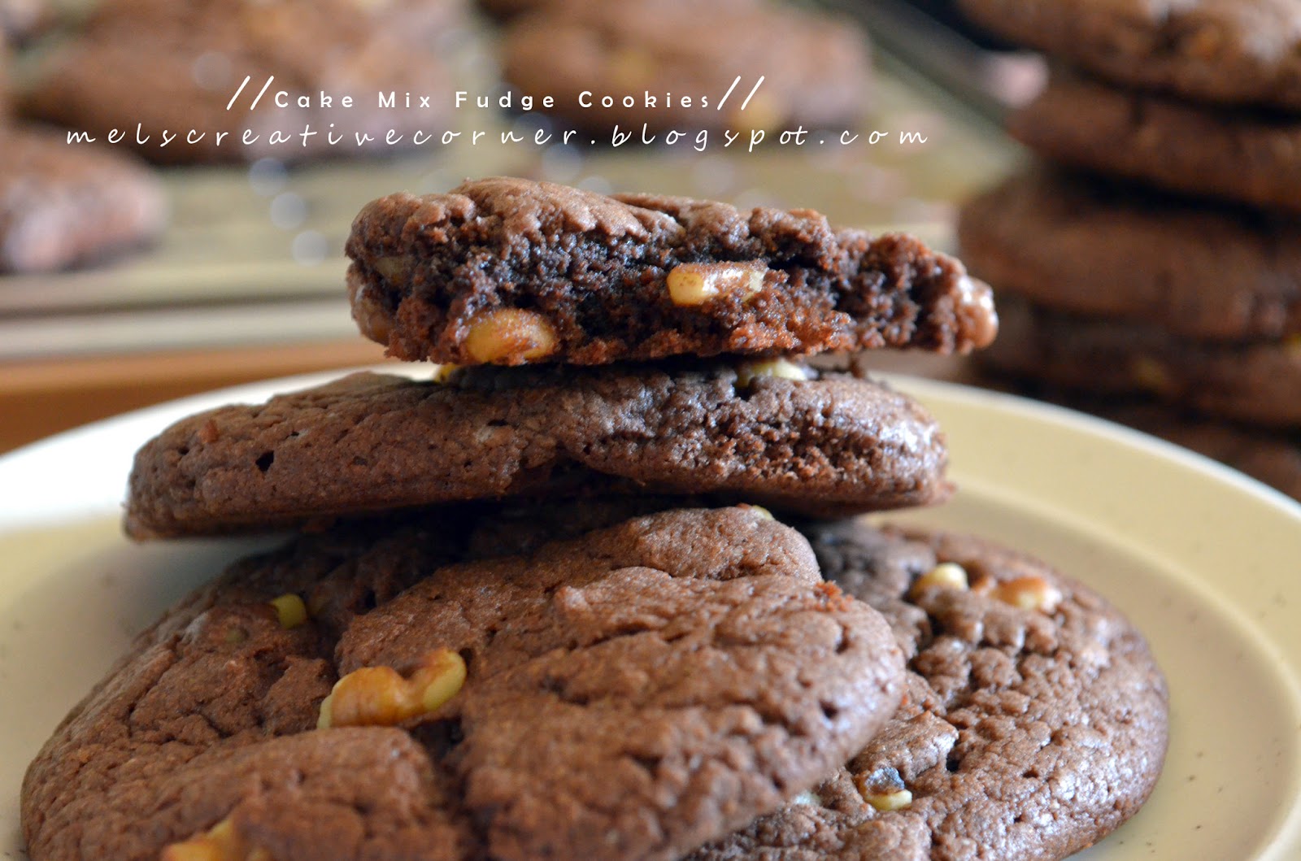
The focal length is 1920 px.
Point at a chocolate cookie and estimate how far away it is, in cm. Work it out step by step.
Position in the image: (543, 446)
Opposite edges: (133, 472), (940, 433)
Size in the image = sqrt((940 - 133)**2 + (472 - 433)**2) = 808 px
Actual size ~ 6.8 cm
Depth = focal length * actual size / size in the image = 1920 * 6.8 / 808 = 16.2 cm
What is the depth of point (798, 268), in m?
0.16
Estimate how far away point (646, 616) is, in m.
0.15
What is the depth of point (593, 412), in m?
0.16
